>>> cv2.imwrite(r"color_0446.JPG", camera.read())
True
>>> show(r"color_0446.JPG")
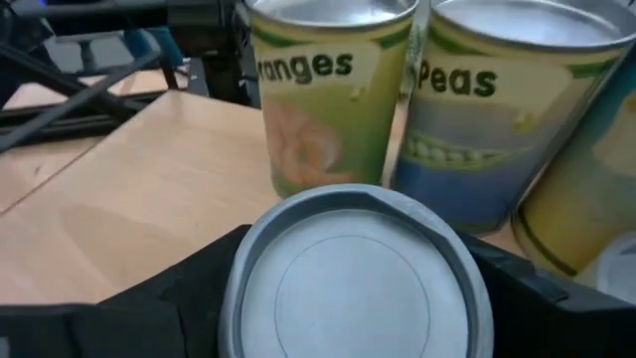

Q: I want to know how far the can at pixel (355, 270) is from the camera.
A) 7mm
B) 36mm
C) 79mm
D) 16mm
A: C) 79mm
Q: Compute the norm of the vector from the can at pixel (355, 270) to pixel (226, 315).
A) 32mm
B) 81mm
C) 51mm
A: A) 32mm
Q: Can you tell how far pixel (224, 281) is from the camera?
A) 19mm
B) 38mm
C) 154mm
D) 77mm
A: D) 77mm
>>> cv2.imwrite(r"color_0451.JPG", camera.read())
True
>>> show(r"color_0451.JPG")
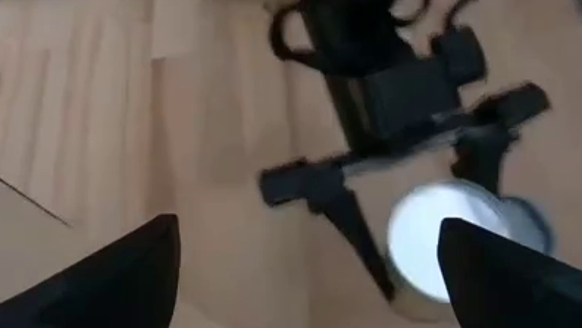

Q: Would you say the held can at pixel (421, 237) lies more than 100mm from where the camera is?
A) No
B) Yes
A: B) Yes
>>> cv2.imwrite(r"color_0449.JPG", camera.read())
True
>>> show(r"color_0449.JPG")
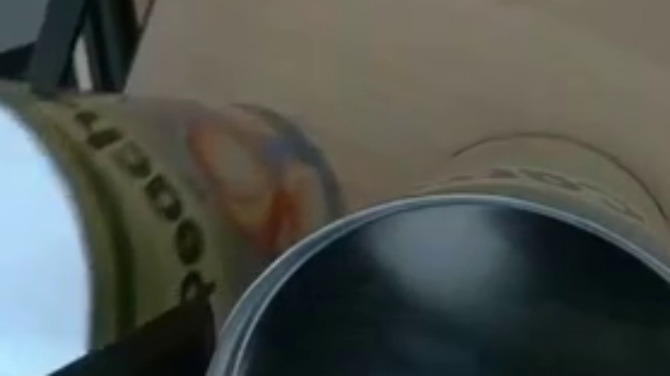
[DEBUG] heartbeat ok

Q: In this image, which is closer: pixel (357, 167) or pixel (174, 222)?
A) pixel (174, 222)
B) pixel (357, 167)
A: A) pixel (174, 222)
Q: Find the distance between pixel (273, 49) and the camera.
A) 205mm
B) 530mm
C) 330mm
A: A) 205mm
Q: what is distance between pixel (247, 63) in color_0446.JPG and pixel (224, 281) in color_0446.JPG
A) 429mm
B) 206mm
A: A) 429mm
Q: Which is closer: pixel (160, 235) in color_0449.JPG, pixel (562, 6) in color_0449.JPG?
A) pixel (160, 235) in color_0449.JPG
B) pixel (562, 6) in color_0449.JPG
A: A) pixel (160, 235) in color_0449.JPG
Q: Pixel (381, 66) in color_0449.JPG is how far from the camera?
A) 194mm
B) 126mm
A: A) 194mm
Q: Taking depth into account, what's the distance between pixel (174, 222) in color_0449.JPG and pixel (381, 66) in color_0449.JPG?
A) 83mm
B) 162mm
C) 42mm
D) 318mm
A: A) 83mm
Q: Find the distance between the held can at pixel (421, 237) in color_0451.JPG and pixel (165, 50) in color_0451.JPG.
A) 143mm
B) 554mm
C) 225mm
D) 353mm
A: D) 353mm
